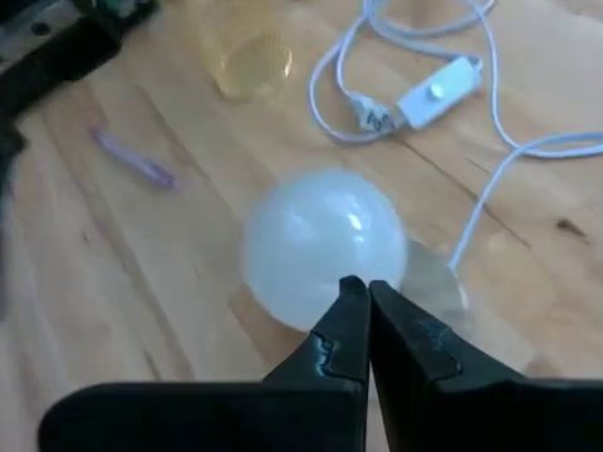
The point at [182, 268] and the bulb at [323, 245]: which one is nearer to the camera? It looks like the bulb at [323, 245] is nearer.
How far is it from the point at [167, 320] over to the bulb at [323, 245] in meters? roughly 0.216 m
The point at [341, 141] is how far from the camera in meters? Roughly 0.323 m.
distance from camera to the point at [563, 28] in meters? It's 0.299 m away.
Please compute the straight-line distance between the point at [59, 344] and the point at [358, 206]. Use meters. 0.306 m
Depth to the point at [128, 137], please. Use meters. Its depth is about 0.412 m.
